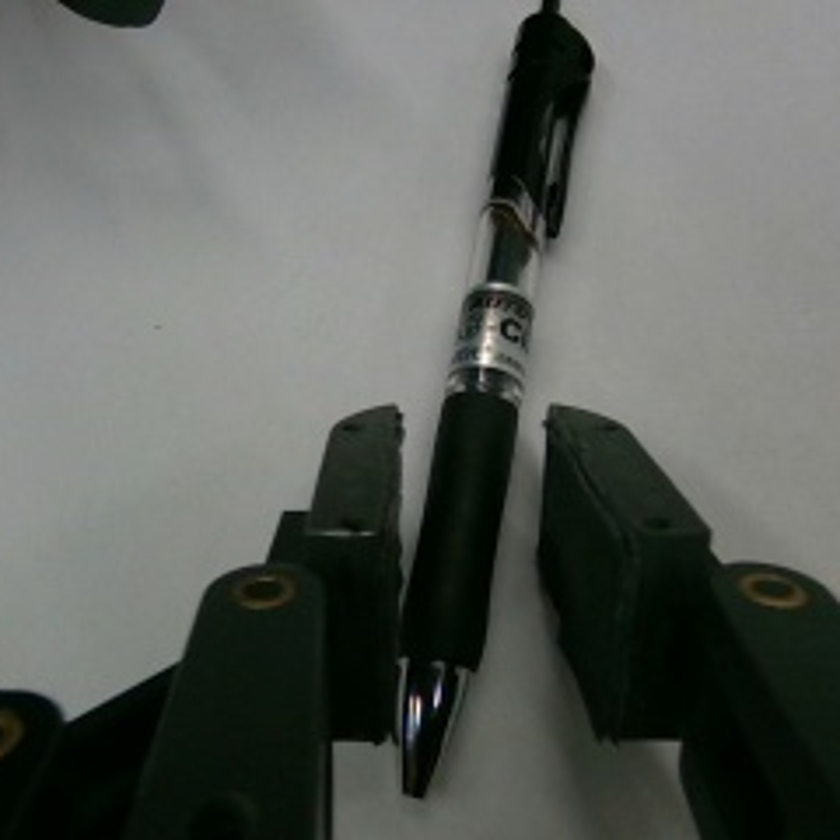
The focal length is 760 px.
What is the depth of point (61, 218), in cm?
14.9
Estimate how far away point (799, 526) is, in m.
0.11
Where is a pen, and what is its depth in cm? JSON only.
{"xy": [442, 631], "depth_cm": 9.9}
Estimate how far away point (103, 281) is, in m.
0.14
